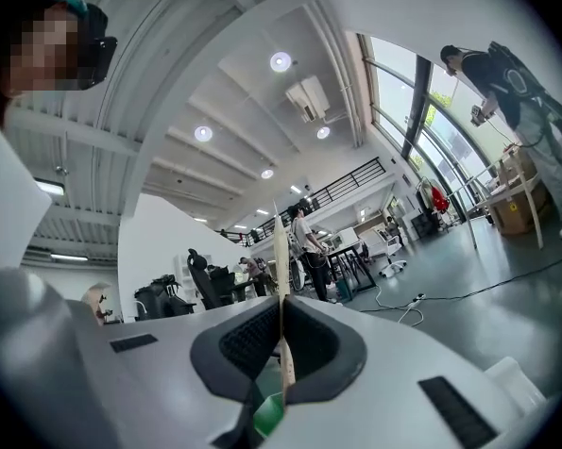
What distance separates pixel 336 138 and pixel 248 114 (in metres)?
3.993

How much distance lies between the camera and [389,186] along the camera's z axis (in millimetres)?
4884

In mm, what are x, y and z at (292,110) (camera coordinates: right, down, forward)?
(407, -4317, 4565)

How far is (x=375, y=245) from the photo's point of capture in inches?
86.52

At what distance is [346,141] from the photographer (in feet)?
18.459

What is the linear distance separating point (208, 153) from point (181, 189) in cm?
259.1

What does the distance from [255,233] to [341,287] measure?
21.641 ft

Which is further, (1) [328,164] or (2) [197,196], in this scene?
(2) [197,196]

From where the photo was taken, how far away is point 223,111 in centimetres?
411.4

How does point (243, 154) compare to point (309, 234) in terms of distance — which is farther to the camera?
point (243, 154)

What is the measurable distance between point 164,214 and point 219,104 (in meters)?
4.013

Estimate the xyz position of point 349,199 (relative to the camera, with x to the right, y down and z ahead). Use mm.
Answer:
(2674, -991, 5249)

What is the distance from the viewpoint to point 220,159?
5912mm

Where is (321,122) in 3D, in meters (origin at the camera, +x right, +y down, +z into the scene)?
(1.698, -4.355, 5.167)

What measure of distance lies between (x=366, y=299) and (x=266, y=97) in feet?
19.788

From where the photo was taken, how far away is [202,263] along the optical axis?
122.0cm

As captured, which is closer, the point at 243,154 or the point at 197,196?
the point at 243,154

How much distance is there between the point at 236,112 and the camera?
4.297m

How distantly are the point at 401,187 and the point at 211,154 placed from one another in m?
7.554

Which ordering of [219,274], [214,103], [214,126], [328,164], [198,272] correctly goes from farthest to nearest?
[328,164] > [214,126] > [214,103] > [219,274] > [198,272]

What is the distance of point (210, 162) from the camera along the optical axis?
587.7 cm

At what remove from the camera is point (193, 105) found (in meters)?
3.479

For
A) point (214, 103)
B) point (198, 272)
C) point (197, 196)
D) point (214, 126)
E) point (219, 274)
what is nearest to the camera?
point (198, 272)
